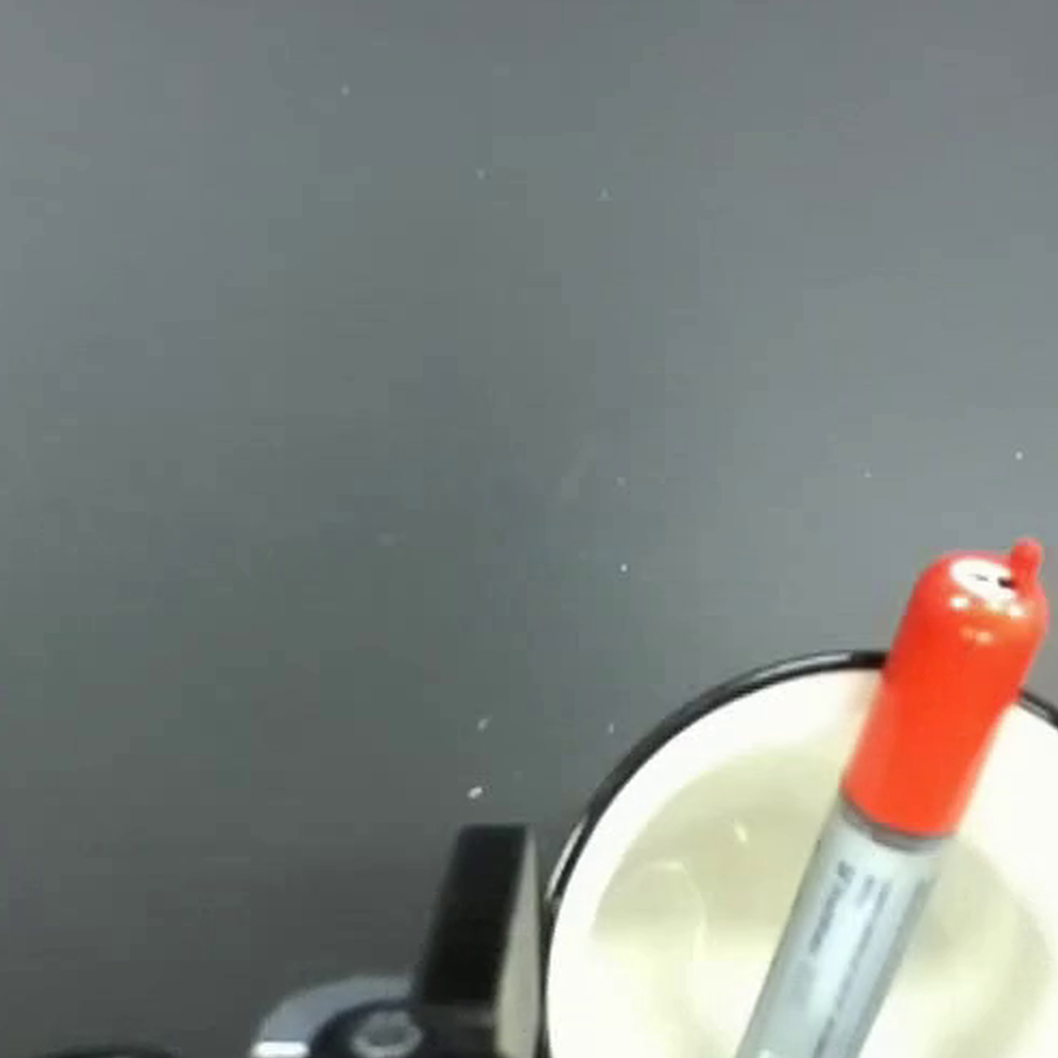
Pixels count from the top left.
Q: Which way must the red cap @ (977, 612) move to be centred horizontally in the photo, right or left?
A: Left.
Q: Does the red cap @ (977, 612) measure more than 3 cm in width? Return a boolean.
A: False
